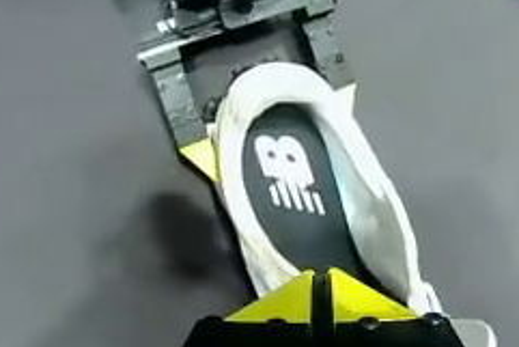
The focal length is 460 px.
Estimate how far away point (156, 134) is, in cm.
31.4
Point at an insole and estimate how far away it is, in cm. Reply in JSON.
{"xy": [291, 182], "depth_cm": 28.8}
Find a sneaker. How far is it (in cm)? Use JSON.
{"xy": [309, 141], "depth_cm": 29.4}
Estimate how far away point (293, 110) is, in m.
0.294
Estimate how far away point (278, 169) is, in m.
0.287
